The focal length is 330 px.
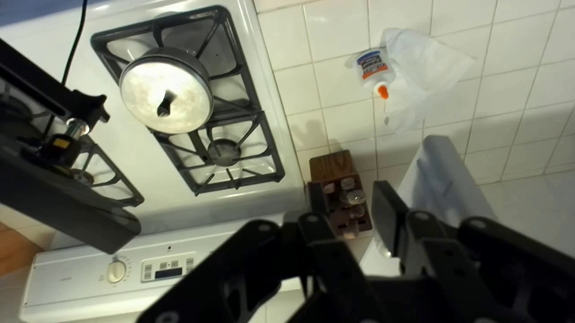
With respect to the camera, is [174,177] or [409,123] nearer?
[409,123]

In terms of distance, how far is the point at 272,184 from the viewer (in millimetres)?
902

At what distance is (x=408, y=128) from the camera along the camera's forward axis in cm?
75.1

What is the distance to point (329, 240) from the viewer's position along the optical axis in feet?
0.34

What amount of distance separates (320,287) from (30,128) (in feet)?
2.73

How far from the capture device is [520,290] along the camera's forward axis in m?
0.10

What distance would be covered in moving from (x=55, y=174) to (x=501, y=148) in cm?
92.6

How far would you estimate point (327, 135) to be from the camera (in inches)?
30.76

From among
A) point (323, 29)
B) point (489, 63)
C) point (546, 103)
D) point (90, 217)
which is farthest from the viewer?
point (546, 103)

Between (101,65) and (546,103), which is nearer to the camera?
(101,65)

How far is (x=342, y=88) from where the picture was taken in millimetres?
689

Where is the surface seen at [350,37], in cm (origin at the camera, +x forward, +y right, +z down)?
(61.2, 11.2, -23.5)

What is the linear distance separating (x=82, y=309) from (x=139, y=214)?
0.903 feet

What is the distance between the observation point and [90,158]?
80.5cm

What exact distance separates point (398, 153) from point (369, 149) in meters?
0.08

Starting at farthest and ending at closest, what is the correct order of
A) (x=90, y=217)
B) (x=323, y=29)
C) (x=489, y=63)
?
(x=489, y=63)
(x=323, y=29)
(x=90, y=217)

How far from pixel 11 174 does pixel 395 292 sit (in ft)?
0.91

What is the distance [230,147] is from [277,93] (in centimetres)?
18.9

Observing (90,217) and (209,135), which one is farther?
(209,135)

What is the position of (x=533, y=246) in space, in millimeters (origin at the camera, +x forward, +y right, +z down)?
(107, 79, 27)

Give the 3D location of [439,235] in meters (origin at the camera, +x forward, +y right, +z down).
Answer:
(0.114, 0.052, 0.025)

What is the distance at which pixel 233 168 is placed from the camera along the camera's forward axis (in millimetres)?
853

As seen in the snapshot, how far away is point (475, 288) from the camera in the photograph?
0.08 metres
